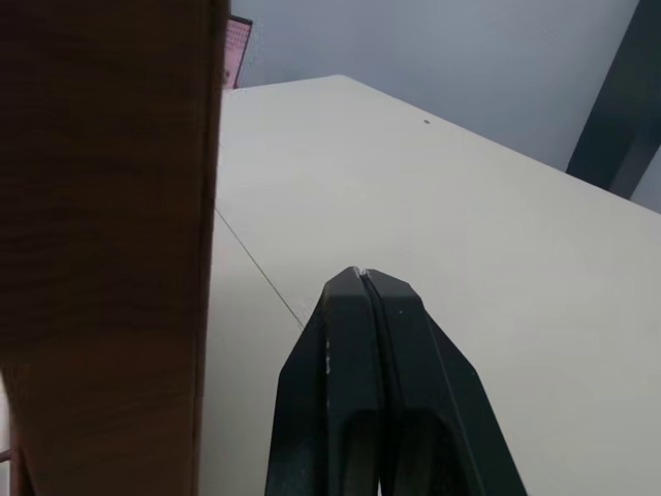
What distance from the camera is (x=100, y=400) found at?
0.244 ft

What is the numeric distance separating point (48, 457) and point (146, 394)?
23mm

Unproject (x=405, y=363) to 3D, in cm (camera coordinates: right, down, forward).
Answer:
(1.2, 1.8, 6.3)

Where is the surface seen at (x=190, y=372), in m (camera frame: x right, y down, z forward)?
(-0.027, 0.025, 0.078)

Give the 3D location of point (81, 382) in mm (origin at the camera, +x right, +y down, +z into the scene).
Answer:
(-44, 24, 71)

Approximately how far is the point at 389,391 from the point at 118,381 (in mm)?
50

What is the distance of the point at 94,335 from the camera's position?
2.62 inches

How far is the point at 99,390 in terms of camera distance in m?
0.073

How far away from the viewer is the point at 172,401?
3.22 inches

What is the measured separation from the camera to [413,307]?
7.2cm

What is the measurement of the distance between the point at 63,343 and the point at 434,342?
6.1cm

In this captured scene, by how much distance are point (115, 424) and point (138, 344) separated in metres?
0.022

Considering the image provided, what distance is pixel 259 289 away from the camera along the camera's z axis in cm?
29.8

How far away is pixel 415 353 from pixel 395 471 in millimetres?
18

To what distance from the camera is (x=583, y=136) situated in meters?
0.684

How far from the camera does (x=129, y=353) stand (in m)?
0.071

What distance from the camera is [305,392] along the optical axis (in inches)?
2.45
